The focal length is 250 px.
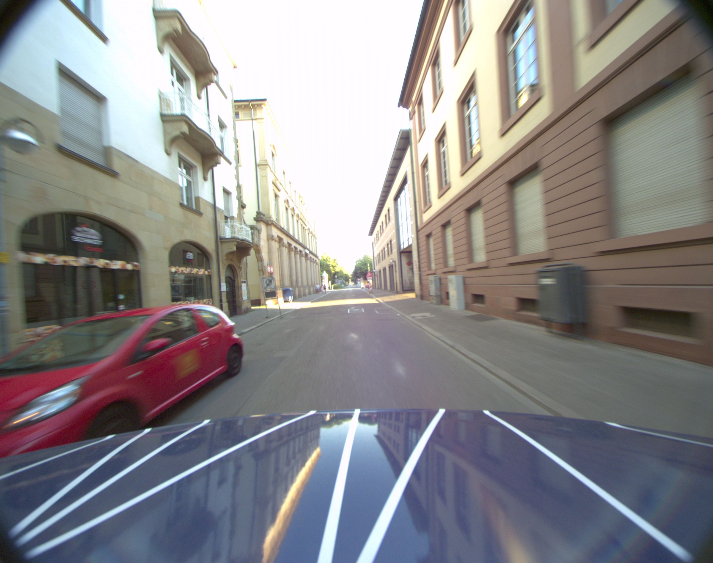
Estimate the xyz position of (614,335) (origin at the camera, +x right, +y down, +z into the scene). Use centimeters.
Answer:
(454, 91, 442)

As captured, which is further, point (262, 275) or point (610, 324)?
point (262, 275)

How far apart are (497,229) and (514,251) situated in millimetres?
993

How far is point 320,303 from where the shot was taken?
23236 millimetres

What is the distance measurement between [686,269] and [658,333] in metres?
1.11

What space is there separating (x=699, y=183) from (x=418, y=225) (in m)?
13.5

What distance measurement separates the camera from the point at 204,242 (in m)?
11.5

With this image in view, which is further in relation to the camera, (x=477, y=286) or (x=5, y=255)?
(x=477, y=286)

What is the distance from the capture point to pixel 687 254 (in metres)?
3.41

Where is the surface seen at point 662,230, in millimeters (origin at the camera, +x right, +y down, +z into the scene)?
(4712, -833, 3872)

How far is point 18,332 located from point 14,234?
1.95 meters

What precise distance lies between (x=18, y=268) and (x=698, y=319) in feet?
38.4

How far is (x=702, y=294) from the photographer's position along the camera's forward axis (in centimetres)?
331

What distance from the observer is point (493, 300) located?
8.22 metres

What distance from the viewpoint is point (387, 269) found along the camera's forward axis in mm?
33148

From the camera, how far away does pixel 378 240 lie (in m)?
41.6

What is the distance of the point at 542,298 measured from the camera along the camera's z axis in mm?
5352

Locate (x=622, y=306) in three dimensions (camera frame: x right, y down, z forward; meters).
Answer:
(4.49, 0.37, 4.24)

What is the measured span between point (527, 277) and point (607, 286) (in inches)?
81.6

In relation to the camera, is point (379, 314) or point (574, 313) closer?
point (574, 313)

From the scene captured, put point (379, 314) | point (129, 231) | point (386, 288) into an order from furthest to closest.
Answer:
point (386, 288) → point (379, 314) → point (129, 231)

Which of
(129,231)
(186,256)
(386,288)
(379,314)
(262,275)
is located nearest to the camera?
(129,231)

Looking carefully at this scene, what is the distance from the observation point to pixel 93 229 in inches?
288
